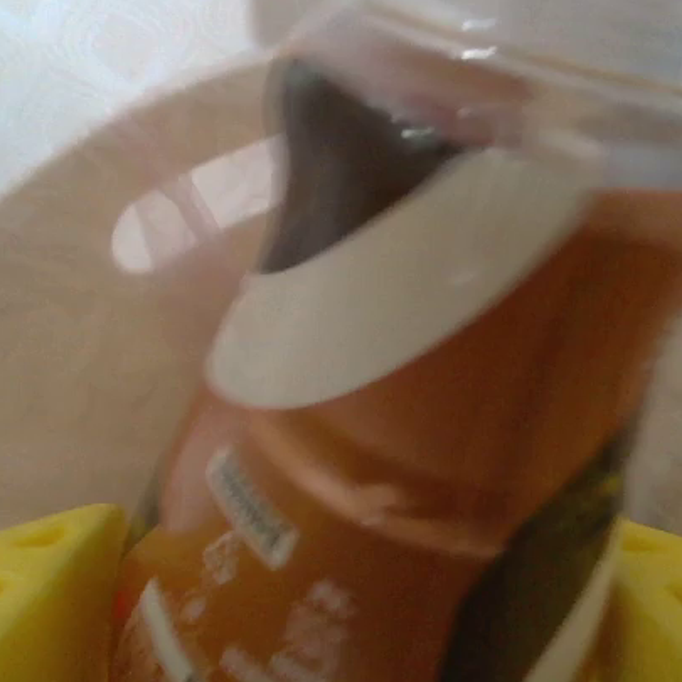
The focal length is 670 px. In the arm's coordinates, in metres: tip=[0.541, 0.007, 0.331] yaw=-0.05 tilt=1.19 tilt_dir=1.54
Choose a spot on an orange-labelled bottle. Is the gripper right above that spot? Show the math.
Orange-labelled bottle: at (420, 433)
Where the gripper would land: (337, 542)
Offset right in the image ≈ 0.010 m
Offset up in the image ≈ -0.006 m, ignoring height (the point only appears above the landing spot because of the viewpoint)
Image right, in the arm's axes = (cos(yaw), sin(yaw)) = (cos(-0.05), sin(-0.05)) = (0.999, -0.050)
Image up, in the arm's axes = (-sin(yaw), cos(yaw)) = (0.050, 0.999)
Move = offset right × image right + offset up × image up = 0.010 × (0.999, -0.050) + (-0.006) × (0.050, 0.999) = (0.010, -0.006) m
Target = tip + move = (0.541, 0.007) + (0.010, -0.006) = (0.551, 0.001) m
Length of the move = √(0.010² + (-0.006)²) = 0.012 m
Lined up (within 0.02 m)? 0.012 < 0.02, so yes
